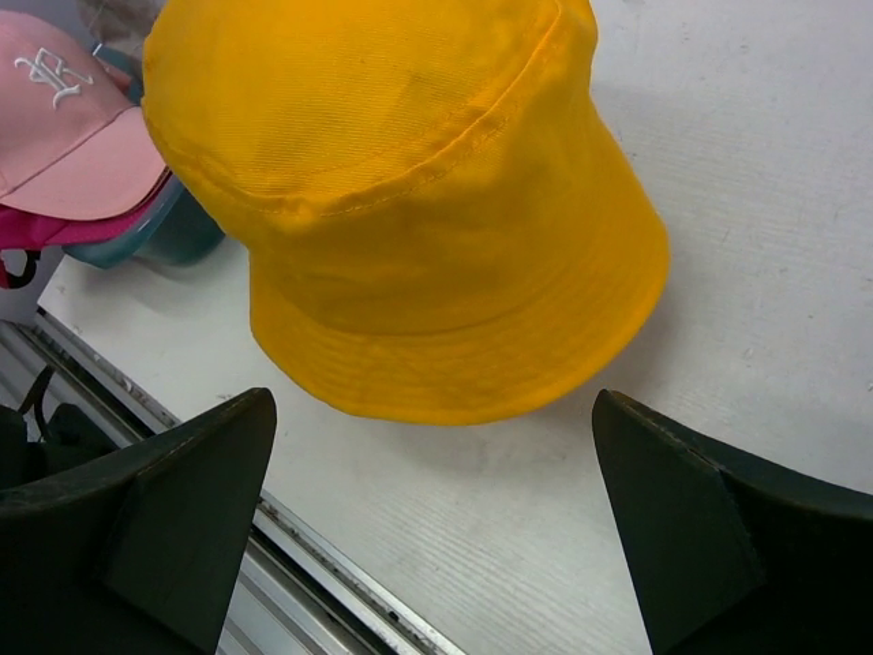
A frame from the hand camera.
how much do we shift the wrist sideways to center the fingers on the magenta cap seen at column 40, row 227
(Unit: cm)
Left 31.5cm.
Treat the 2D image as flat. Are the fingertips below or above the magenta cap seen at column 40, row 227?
Below.
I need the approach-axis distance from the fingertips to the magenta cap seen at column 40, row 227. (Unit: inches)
10.1in.
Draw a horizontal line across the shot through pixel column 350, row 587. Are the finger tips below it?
No.
